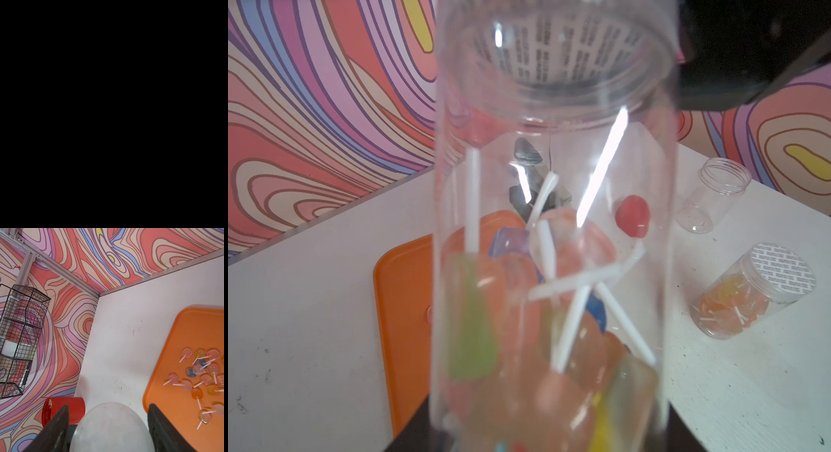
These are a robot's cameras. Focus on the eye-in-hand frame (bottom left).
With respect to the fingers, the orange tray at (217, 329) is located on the right.
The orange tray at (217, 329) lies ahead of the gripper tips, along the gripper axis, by 22.4 centimetres.
